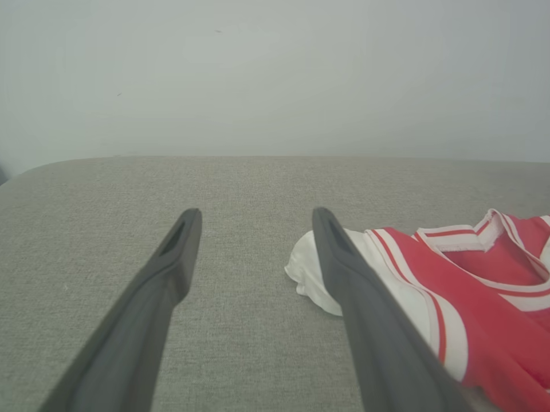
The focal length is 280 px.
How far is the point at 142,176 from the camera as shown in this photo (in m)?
0.37

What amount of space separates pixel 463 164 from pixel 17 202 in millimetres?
622

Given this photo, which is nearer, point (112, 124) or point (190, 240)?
point (190, 240)

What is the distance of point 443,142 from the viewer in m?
0.65

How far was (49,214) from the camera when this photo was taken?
29.4 centimetres

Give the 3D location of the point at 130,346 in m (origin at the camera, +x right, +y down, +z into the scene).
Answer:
(-0.031, 0.031, 0.060)

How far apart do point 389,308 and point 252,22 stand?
0.55 meters

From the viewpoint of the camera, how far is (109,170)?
385 mm

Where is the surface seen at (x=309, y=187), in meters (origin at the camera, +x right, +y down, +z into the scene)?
(0.043, -0.023, 0.356)

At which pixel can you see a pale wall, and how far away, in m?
(268,75), 0.540 m

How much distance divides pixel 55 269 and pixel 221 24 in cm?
46.6

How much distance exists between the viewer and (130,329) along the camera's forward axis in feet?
0.20

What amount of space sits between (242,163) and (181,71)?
0.26 metres

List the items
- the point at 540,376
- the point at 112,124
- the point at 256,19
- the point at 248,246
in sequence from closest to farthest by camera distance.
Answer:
the point at 540,376 → the point at 248,246 → the point at 256,19 → the point at 112,124

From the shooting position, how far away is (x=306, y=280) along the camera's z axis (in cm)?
21.6

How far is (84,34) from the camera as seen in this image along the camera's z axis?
0.48m

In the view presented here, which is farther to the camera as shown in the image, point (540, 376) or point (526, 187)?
point (526, 187)

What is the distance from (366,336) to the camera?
65mm
